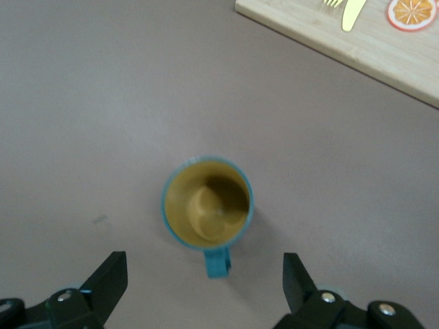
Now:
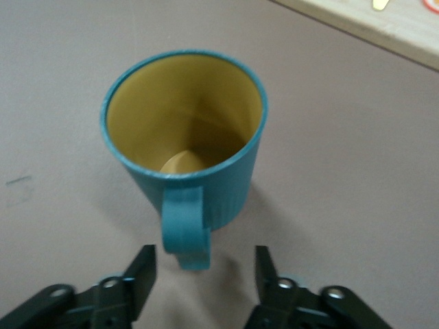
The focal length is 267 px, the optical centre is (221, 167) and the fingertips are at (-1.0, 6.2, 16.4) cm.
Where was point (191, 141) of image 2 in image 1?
[207, 182]
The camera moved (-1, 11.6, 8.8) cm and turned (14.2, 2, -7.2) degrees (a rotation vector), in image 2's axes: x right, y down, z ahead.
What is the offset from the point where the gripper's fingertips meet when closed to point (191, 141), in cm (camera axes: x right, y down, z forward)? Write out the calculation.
In image 1: (207, 182)
Lens distortion: small
Corrected for the turn = (207, 182) rotated by (-14.2, -2, 7.2) degrees = (191, 248)
Shift in y = 248 − 141 = 107 px
Pixels from centre = 248 − 167 = 81 px
Depth = (focal length × move down − pixels from centre × move ahead) ÷ shift = (267 × 11.6 − 81 × 8.8) ÷ 107 = (3097.2 − 712.8) ÷ 107 = 2384.4 ÷ 107 = 22.3 cm
Right of the camera = (x − centre x) × depth ÷ focal length = (191 − 221) × 22.3 ÷ 267 = -2.5 cm
Down from the camera = (y − centre y) × depth ÷ focal length = (141 − 167) × 22.3 ÷ 267 = -2.2 cm
Offset = (right, down, depth) − fingertips = (-2.5, -2.2, 22.3) − (-1.0, 6.2, 16.4) = (-1.5, -8.4, 5.9) cm
Is that point where the fingertips would close? no
